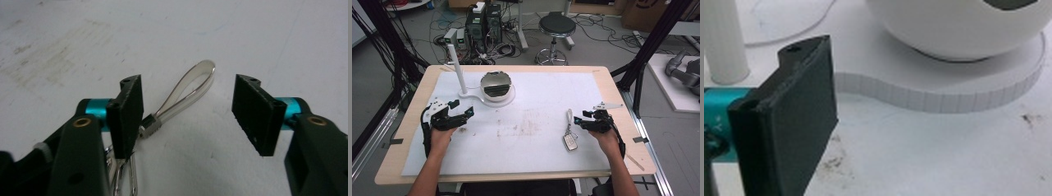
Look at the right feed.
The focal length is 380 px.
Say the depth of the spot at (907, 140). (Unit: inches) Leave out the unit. 8.5
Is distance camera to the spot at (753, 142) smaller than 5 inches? Yep.
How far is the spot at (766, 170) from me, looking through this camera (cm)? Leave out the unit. 7.6
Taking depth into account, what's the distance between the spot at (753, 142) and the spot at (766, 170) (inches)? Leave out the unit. 0.2
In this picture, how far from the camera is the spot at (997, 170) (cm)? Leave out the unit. 19.9
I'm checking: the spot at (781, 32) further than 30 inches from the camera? Nope.
